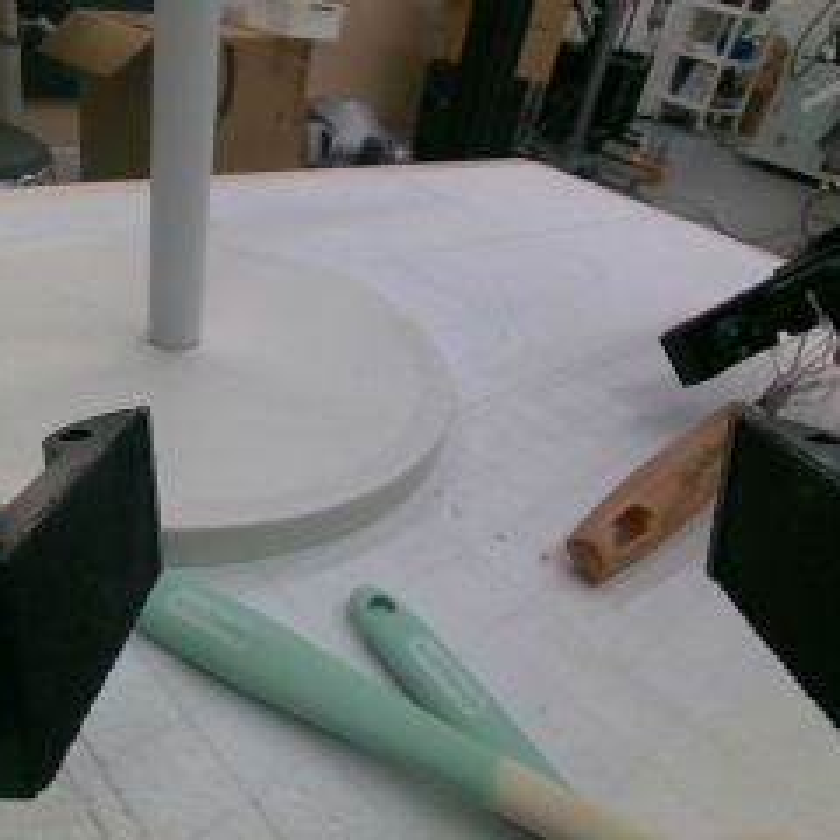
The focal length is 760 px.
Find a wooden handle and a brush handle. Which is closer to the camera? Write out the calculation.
Wooden handle: at (659, 498), depth: about 23.7 cm
Brush handle: at (197, 621), depth: about 17.6 cm
Depths: 17.6 < 23.7
Closer: brush handle
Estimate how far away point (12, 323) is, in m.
0.268
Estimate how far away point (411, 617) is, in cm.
19.1
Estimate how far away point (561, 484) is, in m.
0.267
